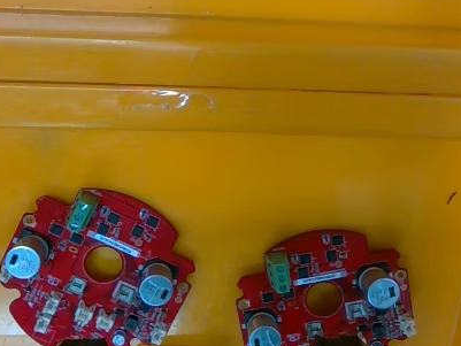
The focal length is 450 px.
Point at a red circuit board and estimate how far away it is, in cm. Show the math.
Pixel: (310, 260)
Edges: (242, 329), (407, 284)
Apparent size = √((407 − 242)² + (329 − 284)²) = 171 px
Actual size ≈ 9.1 cm
Depth = focal length × actual size ÷ apparent size = 450 × 9.1 ÷ 171 = 23.9 cm
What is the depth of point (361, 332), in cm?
24.0
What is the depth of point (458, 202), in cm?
23.2
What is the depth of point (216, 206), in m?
0.228
